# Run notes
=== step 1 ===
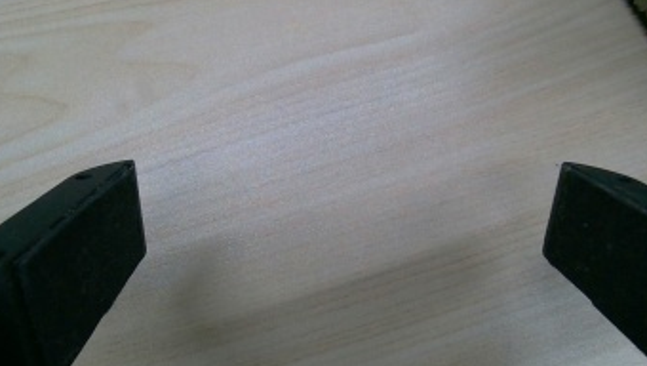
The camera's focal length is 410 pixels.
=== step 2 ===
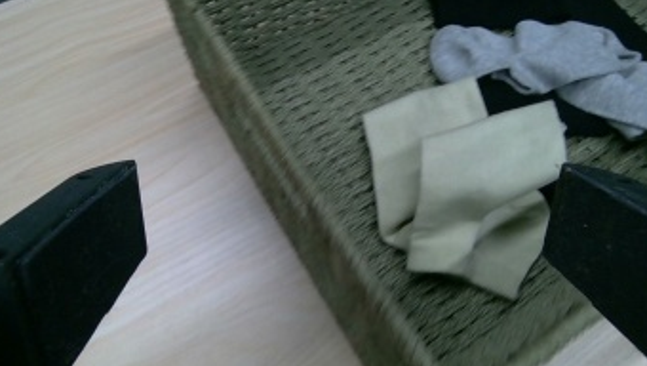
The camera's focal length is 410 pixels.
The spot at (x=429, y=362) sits 12 centimetres from the camera.
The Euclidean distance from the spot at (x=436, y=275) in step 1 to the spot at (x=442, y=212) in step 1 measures 2 centimetres.
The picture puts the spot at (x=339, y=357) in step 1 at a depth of 11 centimetres.
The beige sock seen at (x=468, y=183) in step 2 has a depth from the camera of 23 centimetres.
